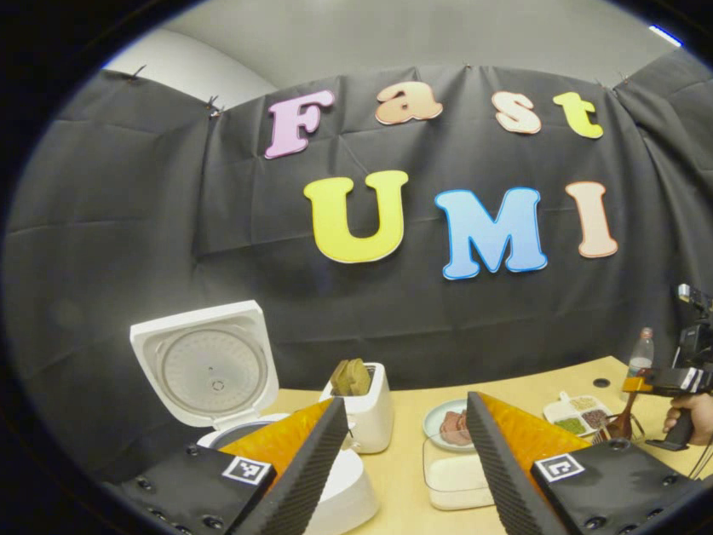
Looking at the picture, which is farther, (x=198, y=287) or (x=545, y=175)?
(x=198, y=287)

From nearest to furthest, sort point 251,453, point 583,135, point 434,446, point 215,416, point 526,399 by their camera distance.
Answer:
1. point 251,453
2. point 215,416
3. point 434,446
4. point 526,399
5. point 583,135

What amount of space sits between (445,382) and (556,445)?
897 mm

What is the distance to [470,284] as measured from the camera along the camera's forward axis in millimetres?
797

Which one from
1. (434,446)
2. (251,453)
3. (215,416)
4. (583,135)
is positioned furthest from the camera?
(583,135)

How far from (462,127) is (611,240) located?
0.710 m

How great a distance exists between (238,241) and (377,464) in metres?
0.928

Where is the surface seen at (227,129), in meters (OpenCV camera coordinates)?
(-0.624, -0.716, 1.006)

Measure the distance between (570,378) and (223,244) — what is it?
1.346 m

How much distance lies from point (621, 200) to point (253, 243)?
4.589ft

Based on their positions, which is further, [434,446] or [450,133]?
[450,133]

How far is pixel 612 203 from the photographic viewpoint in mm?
631

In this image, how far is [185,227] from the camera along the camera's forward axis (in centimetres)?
92.9

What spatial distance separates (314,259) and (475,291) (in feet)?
1.777

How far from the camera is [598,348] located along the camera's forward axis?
66.3 centimetres

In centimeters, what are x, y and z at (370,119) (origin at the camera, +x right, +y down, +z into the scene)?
(2.5, -61.5, 86.2)

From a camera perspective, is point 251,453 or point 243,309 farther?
point 243,309

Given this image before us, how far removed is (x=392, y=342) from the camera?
87.2cm

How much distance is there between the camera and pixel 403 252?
84.8cm

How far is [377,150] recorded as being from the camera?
860 millimetres

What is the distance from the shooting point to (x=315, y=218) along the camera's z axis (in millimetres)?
903

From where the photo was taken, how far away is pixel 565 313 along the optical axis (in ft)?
2.324

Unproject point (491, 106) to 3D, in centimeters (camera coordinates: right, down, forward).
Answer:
(45.6, -68.5, 74.0)
